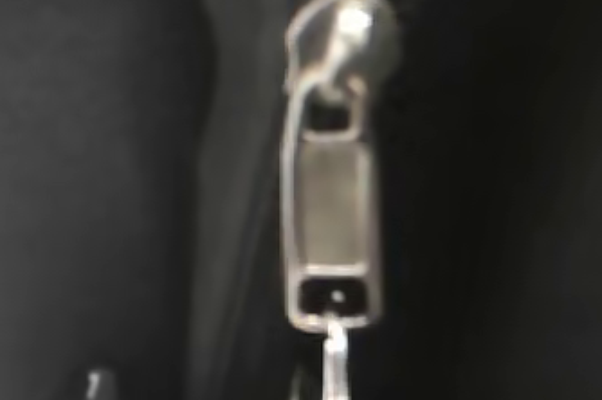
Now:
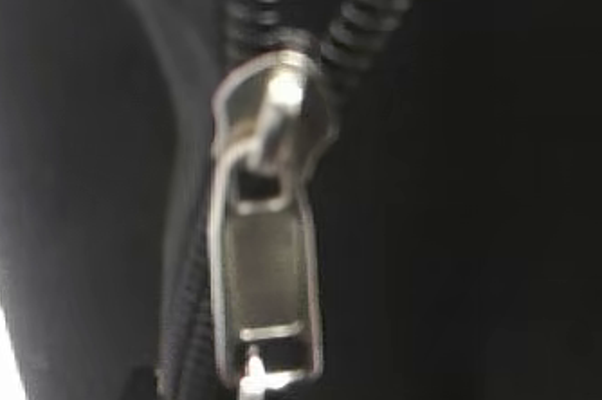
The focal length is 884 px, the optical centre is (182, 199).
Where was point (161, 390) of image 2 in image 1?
on the gripper
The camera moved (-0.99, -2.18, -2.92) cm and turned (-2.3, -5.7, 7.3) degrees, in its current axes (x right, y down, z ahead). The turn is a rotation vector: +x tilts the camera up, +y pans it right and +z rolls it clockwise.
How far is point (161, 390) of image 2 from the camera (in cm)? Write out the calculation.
Same point in image 1: it moves with the camera, so can't triangulate
Depth ≈ 11.0 cm
